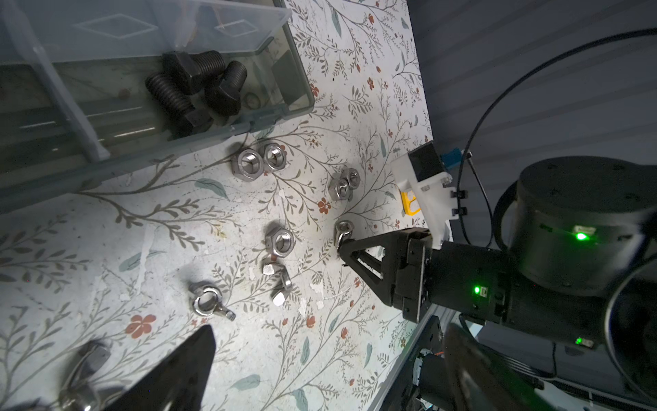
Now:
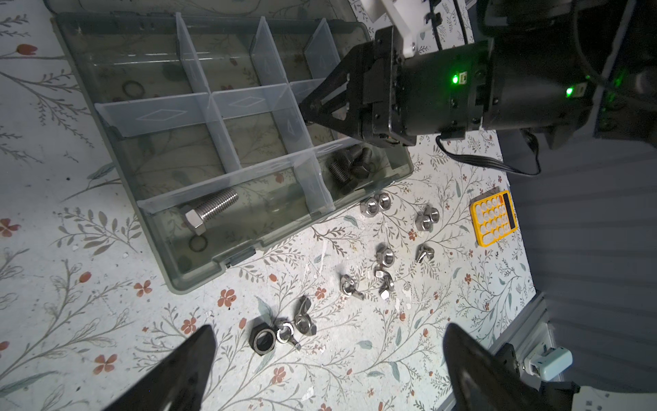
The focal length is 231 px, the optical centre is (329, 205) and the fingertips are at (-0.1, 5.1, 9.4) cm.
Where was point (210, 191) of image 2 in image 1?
out of view
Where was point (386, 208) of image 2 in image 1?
[279, 166]
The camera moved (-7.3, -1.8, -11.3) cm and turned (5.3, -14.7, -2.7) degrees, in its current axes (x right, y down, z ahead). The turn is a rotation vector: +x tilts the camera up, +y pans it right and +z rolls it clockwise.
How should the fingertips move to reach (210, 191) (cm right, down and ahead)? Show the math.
Same point in image 1: out of view, so can't triangulate
Depth ≈ 21.9 cm
Right of the camera = (x − centre x) × depth ÷ focal length = (210 − 329) × 21.9 ÷ 231 = -11.3 cm
Down from the camera = (y − centre y) × depth ÷ focal length = (191 − 205) × 21.9 ÷ 231 = -1.3 cm
Offset = (right, down, depth) − fingertips = (-11.3, -1.3, 21.9) − (-0.1, 5.1, 9.4) = (-11.2, -6.4, 12.5) cm
Between the fingers? no
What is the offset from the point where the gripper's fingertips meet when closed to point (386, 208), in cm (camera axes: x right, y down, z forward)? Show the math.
Same point in image 1: (279, 166)
Lens distortion: small
Corrected for the turn = (279, 166) rotated by (-5.3, 14.7, 2.7) degrees = (341, 188)
Disparity in x = 341 − 386 = -45 px
Pixels from centre = 341 − 329 = 12 px
Depth = (focal length × move right − pixels from centre × move ahead) ÷ disparity = (231 × (-7.3) − 12 × (-11.3)) ÷ (-45) = (-1686.3 − (-135.6)) ÷ (-45) = -1550.7 ÷ (-45) = 34.5 cm
Right of the camera = (x − centre x) × depth ÷ focal length = (386 − 329) × 34.5 ÷ 231 = 8.5 cm
Down from the camera = (y − centre y) × depth ÷ focal length = (208 − 205) × 34.5 ÷ 231 = 0.4 cm
Offset = (right, down, depth) − fingertips = (8.5, 0.4, 34.5) − (-0.1, 5.1, 9.4) = (8.6, -4.7, 25.1) cm
Between the fingers? no
